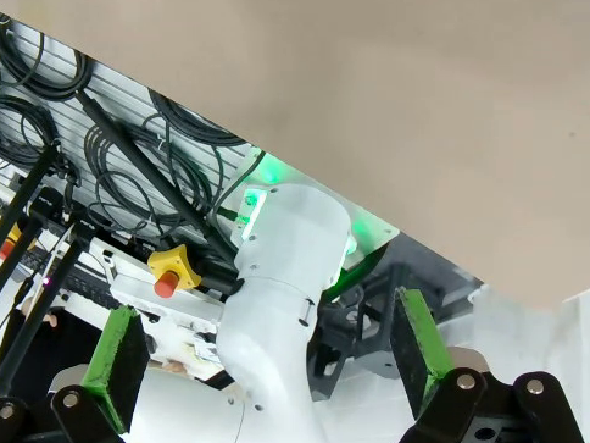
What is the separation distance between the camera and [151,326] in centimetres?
101.9

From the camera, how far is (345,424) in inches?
84.31

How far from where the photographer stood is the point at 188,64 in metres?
0.32

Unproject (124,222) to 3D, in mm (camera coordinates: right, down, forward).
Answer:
(-333, 3, 824)

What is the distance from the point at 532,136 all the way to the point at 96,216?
794mm

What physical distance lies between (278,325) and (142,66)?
0.31 meters

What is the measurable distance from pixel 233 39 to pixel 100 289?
0.83 meters

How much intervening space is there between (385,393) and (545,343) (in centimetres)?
96.9

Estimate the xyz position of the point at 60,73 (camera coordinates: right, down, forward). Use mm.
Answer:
(-340, -216, 557)

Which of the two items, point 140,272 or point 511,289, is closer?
point 511,289

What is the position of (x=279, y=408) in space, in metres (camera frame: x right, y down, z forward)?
(-0.014, 0.204, 0.455)

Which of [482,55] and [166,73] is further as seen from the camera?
[166,73]

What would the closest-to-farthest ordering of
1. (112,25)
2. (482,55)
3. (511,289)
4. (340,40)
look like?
(482,55)
(340,40)
(112,25)
(511,289)

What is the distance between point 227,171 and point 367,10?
41.6 centimetres

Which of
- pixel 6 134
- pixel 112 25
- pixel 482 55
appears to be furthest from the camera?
pixel 6 134

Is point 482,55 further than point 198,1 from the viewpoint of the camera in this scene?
No

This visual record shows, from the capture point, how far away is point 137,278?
0.86 meters

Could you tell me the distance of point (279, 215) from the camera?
579 mm

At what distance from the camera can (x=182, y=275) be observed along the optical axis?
781 mm

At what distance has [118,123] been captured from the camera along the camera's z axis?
1.985ft

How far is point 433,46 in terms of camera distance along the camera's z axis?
0.26m

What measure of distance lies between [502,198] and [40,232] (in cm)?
85.1

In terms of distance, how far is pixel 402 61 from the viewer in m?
0.27
